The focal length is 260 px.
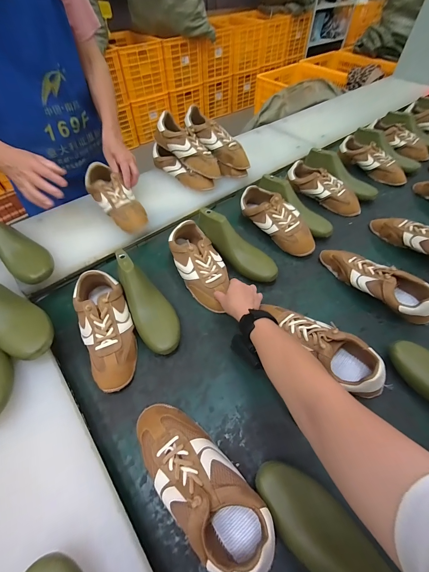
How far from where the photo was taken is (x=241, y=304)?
0.463 metres

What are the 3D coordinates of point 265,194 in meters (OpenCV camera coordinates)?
(0.142, -0.254, 0.712)

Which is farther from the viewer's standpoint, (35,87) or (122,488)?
(35,87)

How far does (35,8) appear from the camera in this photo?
1.802 ft

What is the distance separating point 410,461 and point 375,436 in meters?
0.027

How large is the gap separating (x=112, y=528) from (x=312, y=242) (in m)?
0.643

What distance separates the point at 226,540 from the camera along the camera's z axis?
0.345 meters

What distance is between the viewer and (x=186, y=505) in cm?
32.7

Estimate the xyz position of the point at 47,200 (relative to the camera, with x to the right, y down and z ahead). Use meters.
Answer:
(-0.367, -0.186, 0.561)

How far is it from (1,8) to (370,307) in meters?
0.993

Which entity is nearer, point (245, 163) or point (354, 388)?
point (354, 388)

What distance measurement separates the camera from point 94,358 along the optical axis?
0.465 meters

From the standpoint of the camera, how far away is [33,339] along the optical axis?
0.443 meters

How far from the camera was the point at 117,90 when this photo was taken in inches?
87.59

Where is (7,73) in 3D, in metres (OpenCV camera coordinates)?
(-0.474, -0.486, 0.587)

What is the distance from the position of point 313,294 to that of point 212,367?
0.958 feet

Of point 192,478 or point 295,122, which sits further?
point 295,122

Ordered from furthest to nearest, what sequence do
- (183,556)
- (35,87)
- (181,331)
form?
(35,87) > (181,331) > (183,556)

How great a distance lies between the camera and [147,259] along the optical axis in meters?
0.668

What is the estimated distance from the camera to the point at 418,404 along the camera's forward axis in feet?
1.461

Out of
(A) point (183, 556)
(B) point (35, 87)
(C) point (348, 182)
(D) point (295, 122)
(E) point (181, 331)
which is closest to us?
(A) point (183, 556)

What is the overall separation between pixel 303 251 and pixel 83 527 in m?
0.632

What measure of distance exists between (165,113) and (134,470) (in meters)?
0.864
